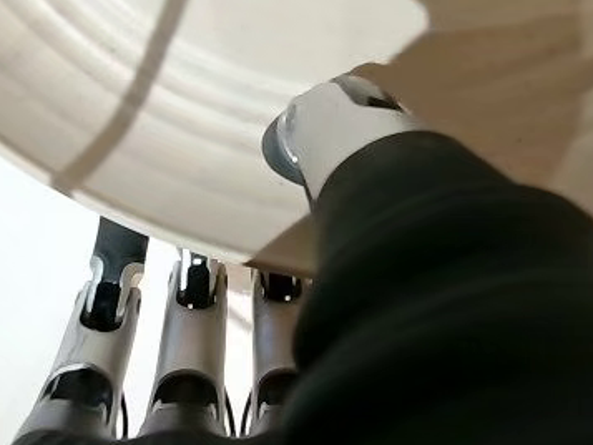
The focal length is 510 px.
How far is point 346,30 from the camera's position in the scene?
0.115m

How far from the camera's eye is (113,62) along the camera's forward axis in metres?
0.111

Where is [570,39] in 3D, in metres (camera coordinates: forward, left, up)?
(0.112, -0.058, 0.039)

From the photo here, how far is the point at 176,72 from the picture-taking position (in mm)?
116

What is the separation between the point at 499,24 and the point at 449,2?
0.012m

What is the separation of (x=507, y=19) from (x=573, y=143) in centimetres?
3.0

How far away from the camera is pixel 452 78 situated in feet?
0.387

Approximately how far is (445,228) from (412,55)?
76 mm

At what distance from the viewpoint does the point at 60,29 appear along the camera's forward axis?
0.105m

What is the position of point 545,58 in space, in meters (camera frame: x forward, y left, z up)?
(0.114, -0.053, 0.036)

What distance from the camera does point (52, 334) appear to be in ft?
0.600

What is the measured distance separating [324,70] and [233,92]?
2.2 cm

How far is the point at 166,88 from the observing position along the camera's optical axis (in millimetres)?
116

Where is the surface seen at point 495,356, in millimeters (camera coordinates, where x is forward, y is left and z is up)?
(49, -17, -11)

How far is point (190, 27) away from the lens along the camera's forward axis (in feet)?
0.369

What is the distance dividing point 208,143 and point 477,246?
0.257 ft

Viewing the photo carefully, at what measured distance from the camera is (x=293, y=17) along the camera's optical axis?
0.369 ft
